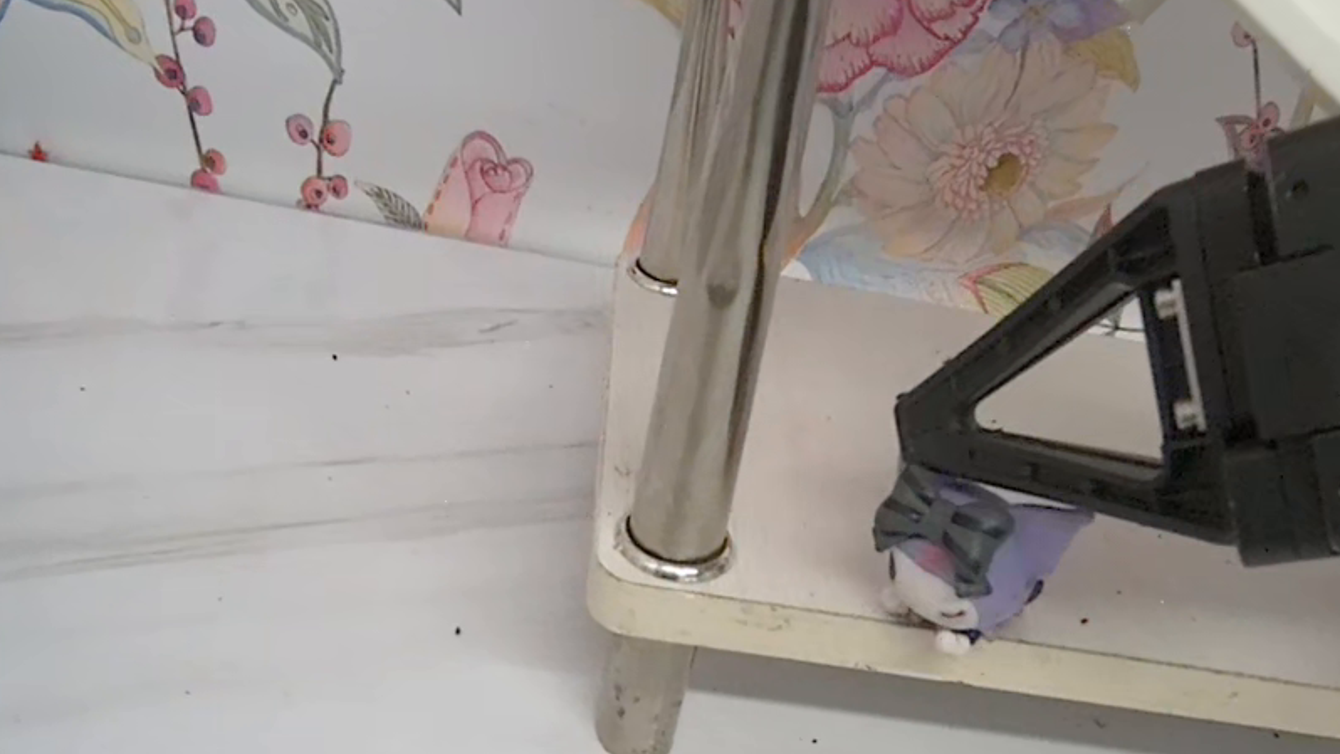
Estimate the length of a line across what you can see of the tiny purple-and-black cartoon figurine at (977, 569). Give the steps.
True size ≈ 4.3 cm
Edge pixels: (875, 545), (1043, 586)
Size in the image = √((1043 - 875)² + (586 - 545)²) = 173 px
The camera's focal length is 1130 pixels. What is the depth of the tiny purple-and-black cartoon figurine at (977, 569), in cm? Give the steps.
Distance from the camera = focal length · true size / size in the image = 1130 · 4.3 / 173 = 28.1 cm
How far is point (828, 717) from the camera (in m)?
0.351
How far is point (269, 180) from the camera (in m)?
0.606
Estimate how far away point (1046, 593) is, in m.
0.307
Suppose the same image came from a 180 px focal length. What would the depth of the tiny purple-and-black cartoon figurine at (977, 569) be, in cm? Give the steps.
Distance from the camera = focal length · true size / size in the image = 180 · 4.3 / 173 = 4.5 cm
